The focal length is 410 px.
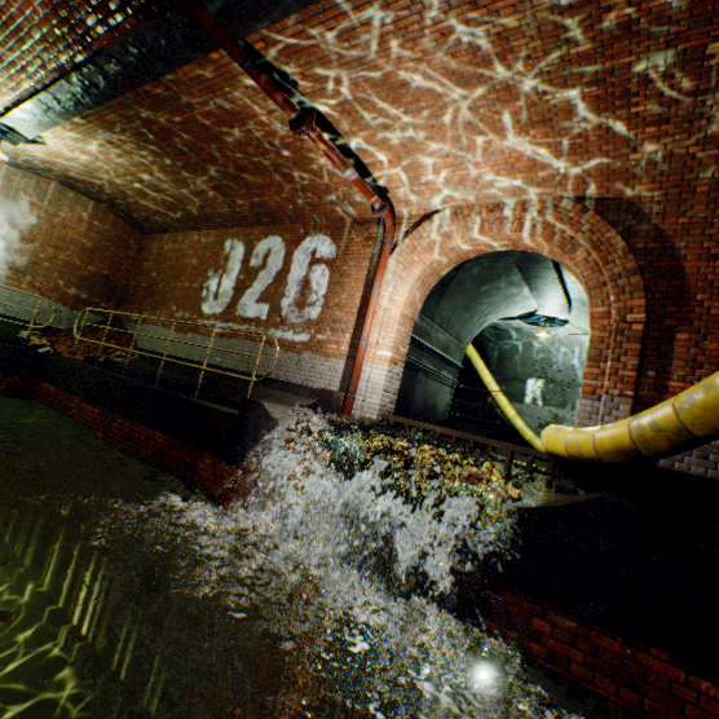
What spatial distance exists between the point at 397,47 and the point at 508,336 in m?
12.4

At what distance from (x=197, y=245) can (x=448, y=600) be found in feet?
36.9

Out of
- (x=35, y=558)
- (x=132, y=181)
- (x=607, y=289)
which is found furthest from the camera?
(x=132, y=181)

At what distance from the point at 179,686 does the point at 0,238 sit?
11.8m

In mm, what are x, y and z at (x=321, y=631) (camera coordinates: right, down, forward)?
(-460, 3216, 5007)

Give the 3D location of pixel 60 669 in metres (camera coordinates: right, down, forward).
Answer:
(-4.72, 4.86, 6.58)

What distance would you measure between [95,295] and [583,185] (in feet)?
44.7

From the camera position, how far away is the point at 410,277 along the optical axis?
7887 millimetres

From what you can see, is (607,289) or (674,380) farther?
(607,289)

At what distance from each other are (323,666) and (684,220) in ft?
24.2

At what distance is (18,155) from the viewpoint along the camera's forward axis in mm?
9844

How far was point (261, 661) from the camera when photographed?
16.8 ft

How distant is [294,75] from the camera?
17.9 ft

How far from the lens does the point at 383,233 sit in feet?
27.7

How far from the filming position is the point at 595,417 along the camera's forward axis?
584 centimetres

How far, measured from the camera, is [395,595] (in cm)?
426

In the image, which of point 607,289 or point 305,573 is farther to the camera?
point 607,289

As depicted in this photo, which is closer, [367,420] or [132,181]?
[367,420]

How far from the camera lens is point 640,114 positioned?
4978 mm

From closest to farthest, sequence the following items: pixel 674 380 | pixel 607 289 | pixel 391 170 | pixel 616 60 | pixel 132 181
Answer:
1. pixel 616 60
2. pixel 674 380
3. pixel 607 289
4. pixel 391 170
5. pixel 132 181

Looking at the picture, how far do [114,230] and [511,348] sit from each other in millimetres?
14524

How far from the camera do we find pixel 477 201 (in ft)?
23.7

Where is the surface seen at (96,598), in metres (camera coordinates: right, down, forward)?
(-4.51, 4.06, 7.12)
